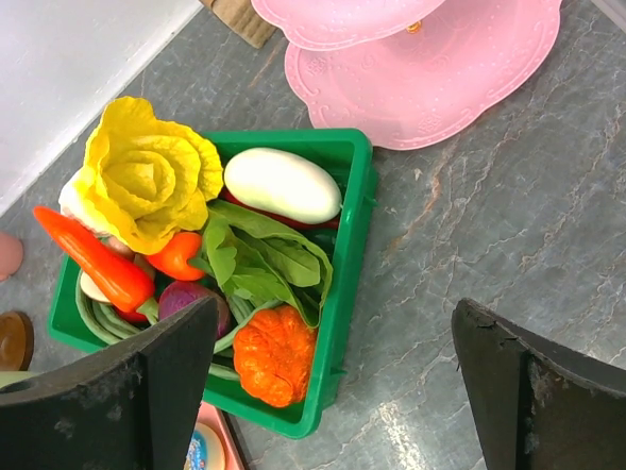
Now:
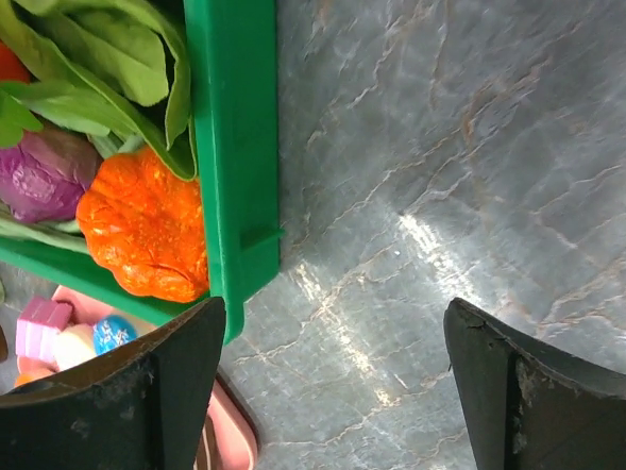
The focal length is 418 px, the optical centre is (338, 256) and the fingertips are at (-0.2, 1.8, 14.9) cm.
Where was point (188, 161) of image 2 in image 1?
[315, 317]
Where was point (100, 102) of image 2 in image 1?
[270, 280]
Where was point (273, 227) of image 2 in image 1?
[338, 369]
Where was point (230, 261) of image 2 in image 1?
[324, 377]
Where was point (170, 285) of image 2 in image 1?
[280, 390]
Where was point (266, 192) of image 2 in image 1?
[341, 346]
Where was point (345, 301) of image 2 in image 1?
[378, 427]
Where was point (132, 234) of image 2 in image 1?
[269, 353]
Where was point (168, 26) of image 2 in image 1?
[324, 254]
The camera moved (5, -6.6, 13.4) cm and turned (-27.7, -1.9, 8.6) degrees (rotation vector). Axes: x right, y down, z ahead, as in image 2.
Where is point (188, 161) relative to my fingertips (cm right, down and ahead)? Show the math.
Same point in image 1: (315, 317)
Lens distortion: small
With the camera's turn undone = (315, 317) rotated by (27.7, 1.9, -8.6) degrees = (322, 112)
Disparity in x = 322 − 188 = 134 px
Pixels from centre = 322 − 338 = -16 px
Depth = (focal length × move right − pixels from centre × move ahead) ÷ disparity = (418 × 5 − (-16) × 13.4) ÷ 134 = (2090 − (-214.4)) ÷ 134 = 2304.4 ÷ 134 = 17.2 cm
Right of the camera = (x − centre x) × depth ÷ focal length = (188 − 338) × 17.2 ÷ 418 = -6.2 cm
Down from the camera = (y − centre y) × depth ÷ focal length = (161 − 256) × 17.2 ÷ 418 = -3.9 cm
From the fingertips = (right, down, depth) − fingertips = (-6.2, -3.9, 17.2) − (-0.2, 1.8, 14.9) = (-6.0, -5.7, 2.3) cm
Between the fingers? no
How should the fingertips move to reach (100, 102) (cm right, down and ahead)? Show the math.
Same point in image 1: (270, 280)
Lens distortion: small
With the camera's turn undone = (270, 280) rotated by (27.7, 1.9, -8.6) degrees = (267, 78)
Disparity in x = 267 − 100 = 167 px
Pixels from centre = 267 − 338 = -71 px
Depth = (focal length × move right − pixels from centre × move ahead) ÷ disparity = (418 × 5 − (-71) × 13.4) ÷ 167 = (2090 − (-951.4)) ÷ 167 = 3041.4 ÷ 167 = 18.2 cm
Right of the camera ≈ -10.5 cm
Down from the camera ≈ -6.8 cm
From the fingertips = (right, down, depth) − fingertips = (-10.5, -6.8, 18.2) − (-0.2, 1.8, 14.9) = (-10.3, -8.6, 3.3) cm
Between the fingers? no
